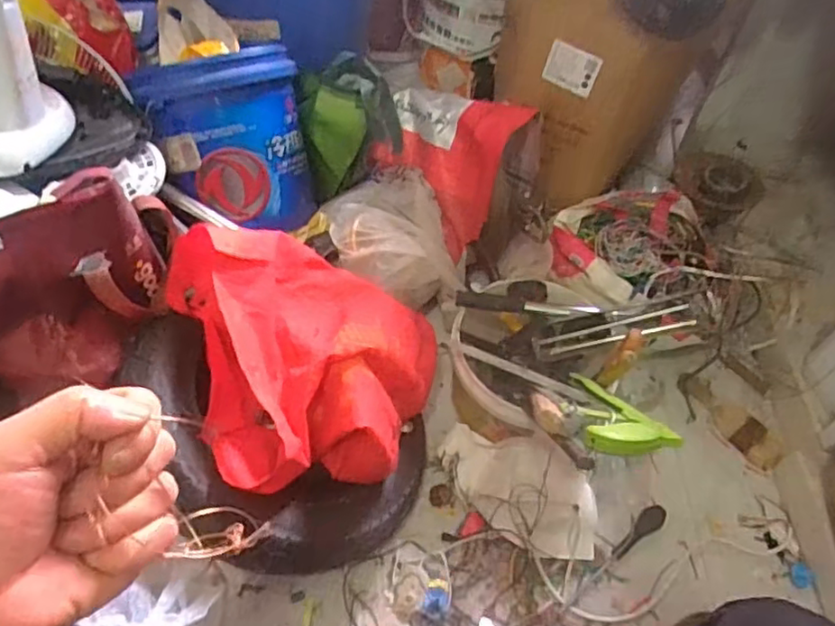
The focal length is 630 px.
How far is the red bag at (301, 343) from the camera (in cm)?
74.8
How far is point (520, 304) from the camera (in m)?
0.879
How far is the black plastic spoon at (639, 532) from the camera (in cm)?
86.8
